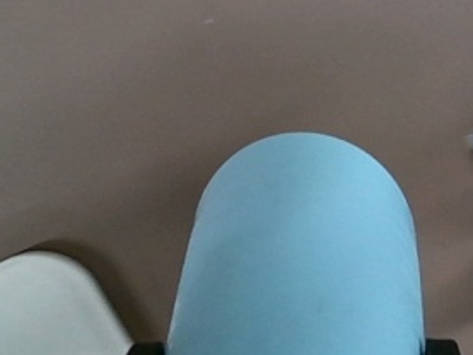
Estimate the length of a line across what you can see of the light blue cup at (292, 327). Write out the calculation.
True size ≈ 5.3 cm
Endpoints: (171, 327), (422, 327)
Size in the image = 422 − 171 = 251 px
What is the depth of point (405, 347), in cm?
13.3
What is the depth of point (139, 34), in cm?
34.9
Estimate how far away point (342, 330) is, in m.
0.125
